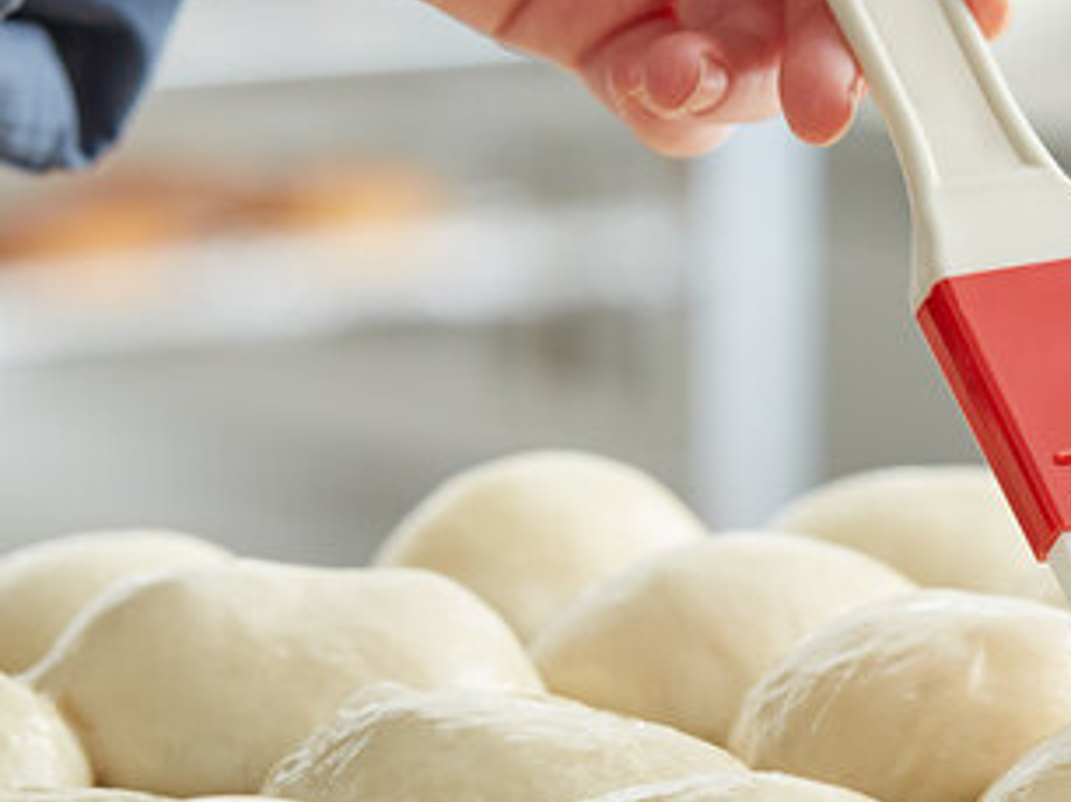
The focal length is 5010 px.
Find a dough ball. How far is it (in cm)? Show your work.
Location: (257, 663)
Edge pixels: (54, 698), (502, 621)
Size in the image = √((502 − 54)² + (698 − 621)²) = 455 px
Physical size ≈ 6.8 cm
Depth = focal length × physical size ÷ size in the image = 5010 × 6.8 ÷ 455 = 74.9 cm
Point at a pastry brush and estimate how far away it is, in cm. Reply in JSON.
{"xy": [1009, 229], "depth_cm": 71.8}
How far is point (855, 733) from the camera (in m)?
0.73
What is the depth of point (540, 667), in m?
0.79
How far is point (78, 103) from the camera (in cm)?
93.3
